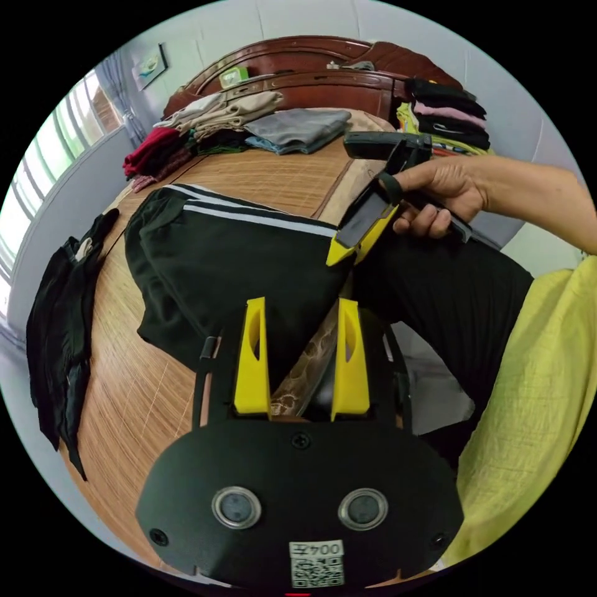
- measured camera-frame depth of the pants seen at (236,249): 11 in
